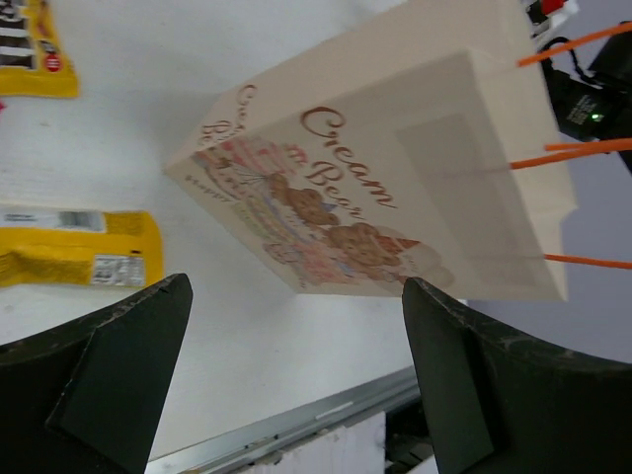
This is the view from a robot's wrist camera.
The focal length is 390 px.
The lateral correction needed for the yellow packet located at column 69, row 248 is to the left.
